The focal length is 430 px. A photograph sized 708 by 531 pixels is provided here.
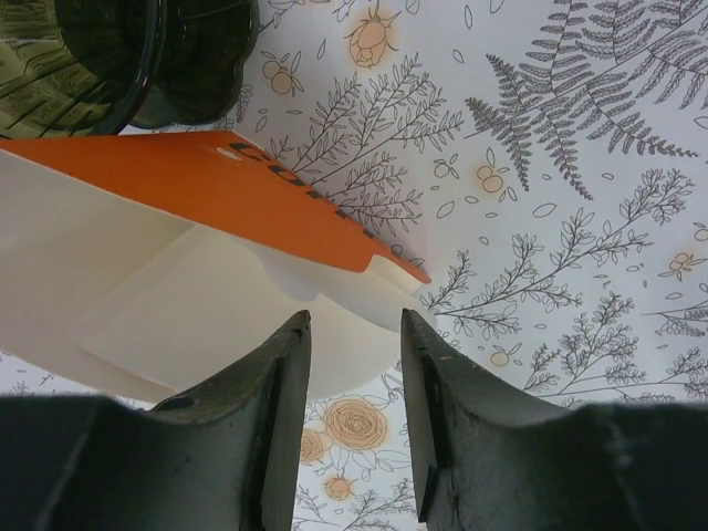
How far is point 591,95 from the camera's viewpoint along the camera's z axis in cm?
18.1

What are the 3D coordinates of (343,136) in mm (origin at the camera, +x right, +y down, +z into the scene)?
(-8, -62, 207)

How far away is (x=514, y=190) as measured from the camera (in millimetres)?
200

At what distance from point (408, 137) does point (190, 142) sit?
0.096m

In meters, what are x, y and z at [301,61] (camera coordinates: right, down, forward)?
(-0.027, -0.095, 0.199)

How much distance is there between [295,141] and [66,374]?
138mm

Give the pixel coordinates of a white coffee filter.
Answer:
(333, 354)

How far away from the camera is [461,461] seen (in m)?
0.063

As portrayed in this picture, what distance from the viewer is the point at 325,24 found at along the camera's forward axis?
192 millimetres

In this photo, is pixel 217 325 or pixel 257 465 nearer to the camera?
pixel 257 465

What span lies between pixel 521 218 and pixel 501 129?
4.2 centimetres

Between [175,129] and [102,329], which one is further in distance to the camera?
[175,129]

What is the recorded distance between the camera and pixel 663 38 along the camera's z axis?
170mm

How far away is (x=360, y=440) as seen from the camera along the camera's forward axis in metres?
0.268

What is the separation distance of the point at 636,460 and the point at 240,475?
0.052 metres

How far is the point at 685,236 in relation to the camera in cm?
19.3

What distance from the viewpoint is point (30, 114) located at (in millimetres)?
158

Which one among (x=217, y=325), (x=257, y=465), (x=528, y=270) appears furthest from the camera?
(x=528, y=270)
